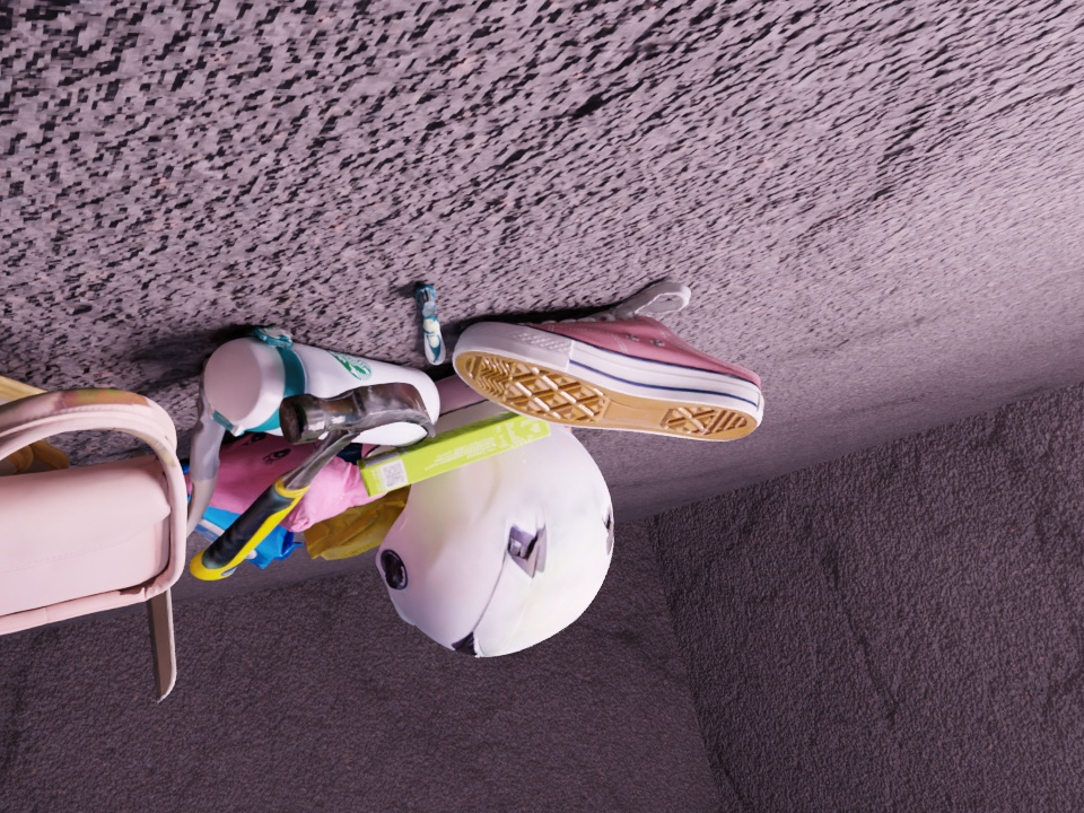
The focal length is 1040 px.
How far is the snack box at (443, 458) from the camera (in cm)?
86.5
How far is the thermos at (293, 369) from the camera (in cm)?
75.1
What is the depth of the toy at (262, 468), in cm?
93.3
